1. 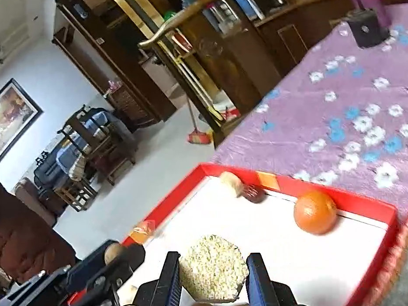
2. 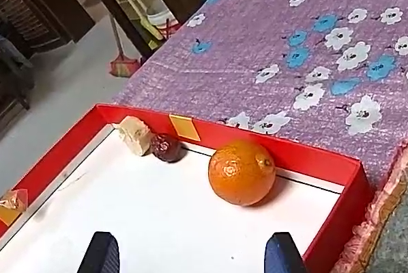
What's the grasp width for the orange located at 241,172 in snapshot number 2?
36 mm
